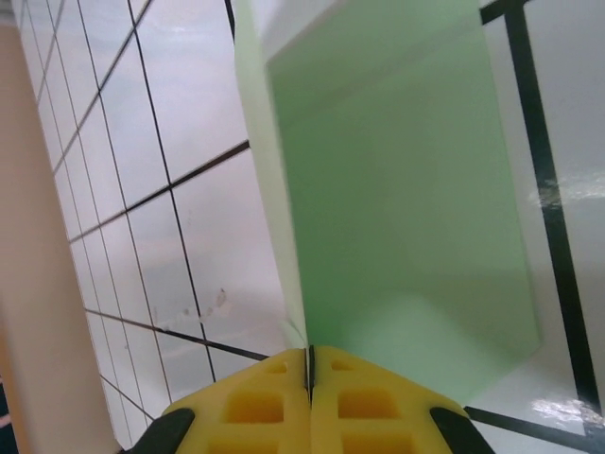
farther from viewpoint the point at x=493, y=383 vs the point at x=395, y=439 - The point at x=493, y=383
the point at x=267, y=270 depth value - 17 centimeters
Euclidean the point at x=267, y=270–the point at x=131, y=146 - 17 centimeters
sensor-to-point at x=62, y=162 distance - 47 centimeters
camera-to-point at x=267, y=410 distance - 7 centimeters
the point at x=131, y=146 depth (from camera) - 27 centimeters
